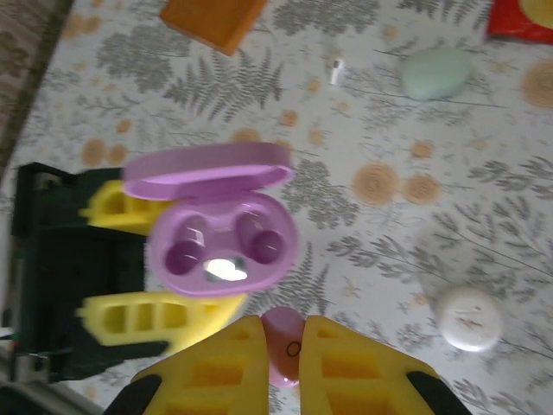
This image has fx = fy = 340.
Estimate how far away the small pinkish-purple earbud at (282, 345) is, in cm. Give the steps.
True size ≈ 2.0 cm
Opposite edges: (282, 306), (282, 386)
Size in pixels = 386 − 306 = 80 px
Distance from the camera = focal length × true size / size in pixels = 340 × 2.0 / 80 = 8.5 cm
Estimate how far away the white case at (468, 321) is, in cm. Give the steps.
True size ≈ 4.9 cm
Opposite edges: (463, 286), (474, 351)
Size in pixels = √((474 − 463)² + (351 − 286)²) = 66 px
Distance from the camera = focal length × true size / size in pixels = 340 × 4.9 / 66 = 25.2 cm
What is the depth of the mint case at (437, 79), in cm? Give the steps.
True size ≈ 4.6 cm
Opposite edges: (433, 48), (440, 98)
Size in pixels = √((440 − 433)² + (98 − 48)²) = 50 px
Distance from the camera = focal length × true size / size in pixels = 340 × 4.6 / 50 = 31.3 cm
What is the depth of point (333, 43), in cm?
36.6
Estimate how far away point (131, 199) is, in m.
0.147
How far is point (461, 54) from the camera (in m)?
0.298
